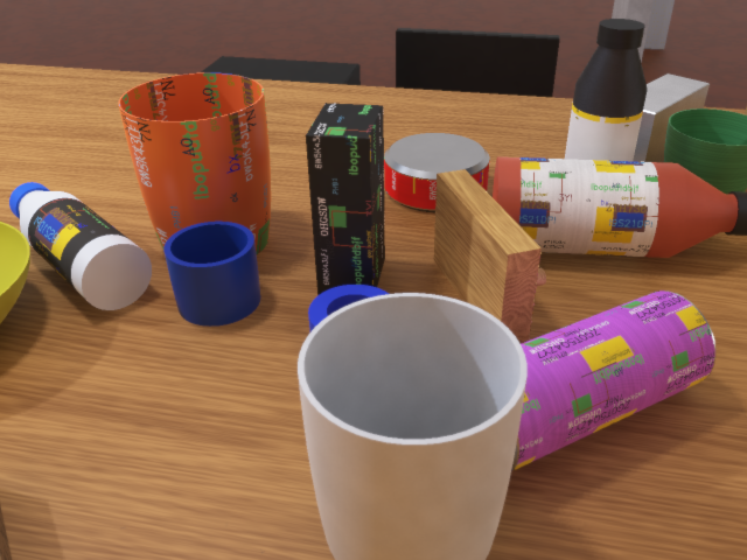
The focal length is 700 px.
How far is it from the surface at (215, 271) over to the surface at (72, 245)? 10 centimetres
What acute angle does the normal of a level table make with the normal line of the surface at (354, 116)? 0°
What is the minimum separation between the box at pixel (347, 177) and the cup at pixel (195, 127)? 4 centimetres
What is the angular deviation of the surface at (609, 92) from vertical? 21°
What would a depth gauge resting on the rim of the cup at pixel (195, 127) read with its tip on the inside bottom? 11 centimetres
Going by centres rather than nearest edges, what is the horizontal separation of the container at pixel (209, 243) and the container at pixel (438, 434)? 21 centimetres
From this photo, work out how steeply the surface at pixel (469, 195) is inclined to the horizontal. 0°
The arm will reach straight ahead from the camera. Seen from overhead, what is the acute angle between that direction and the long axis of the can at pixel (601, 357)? 63°
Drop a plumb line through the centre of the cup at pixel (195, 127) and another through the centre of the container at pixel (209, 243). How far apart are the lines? 8 centimetres
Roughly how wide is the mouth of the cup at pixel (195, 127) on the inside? 9 centimetres
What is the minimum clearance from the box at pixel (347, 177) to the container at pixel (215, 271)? 4 centimetres
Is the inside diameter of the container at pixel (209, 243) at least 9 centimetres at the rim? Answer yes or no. no
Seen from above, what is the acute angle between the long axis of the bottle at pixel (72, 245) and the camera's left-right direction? 47°
